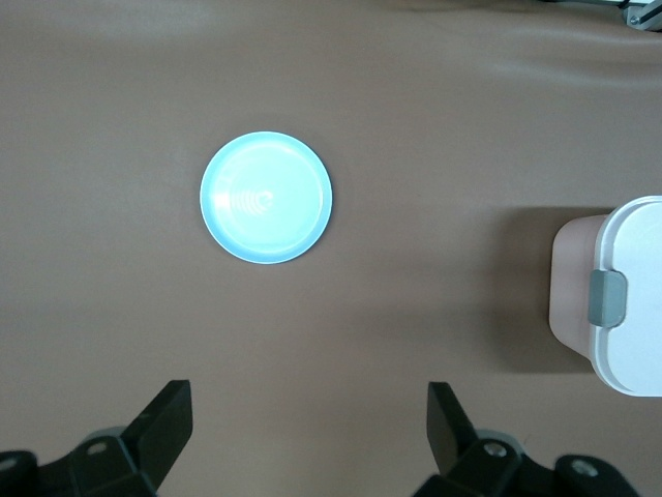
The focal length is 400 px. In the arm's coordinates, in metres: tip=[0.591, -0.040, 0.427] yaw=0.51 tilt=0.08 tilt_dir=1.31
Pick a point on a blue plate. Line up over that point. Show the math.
Blue plate: at (265, 188)
Spot straight below the gripper: (312, 285)
Error right in the image ~ -0.065 m
Error up in the image ~ 0.142 m
Image right, in the arm's axes = (cos(yaw), sin(yaw)) = (cos(0.51), sin(0.51)) = (0.873, 0.488)
Image up, in the arm's axes = (-sin(yaw), cos(yaw)) = (-0.488, 0.873)
Move = error right * image right + error up * image up = -0.065 * (0.873, 0.488) + 0.142 * (-0.488, 0.873) = (-0.126, 0.092) m
New position = tip + move = (0.591, -0.040) + (-0.126, 0.092) = (0.465, 0.052) m
Distance to move = sqrt((-0.126)**2 + 0.092**2) = 0.156 m
Lined up to begin with (within 0.02 m)? 0.156 >= 0.02, so no
